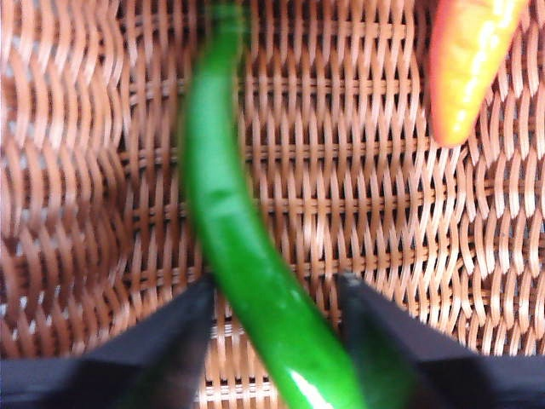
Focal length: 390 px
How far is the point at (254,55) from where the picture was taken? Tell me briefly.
About 5.6 in.
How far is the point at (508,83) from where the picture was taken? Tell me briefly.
About 5.6 in.
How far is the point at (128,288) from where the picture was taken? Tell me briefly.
About 5.4 in.
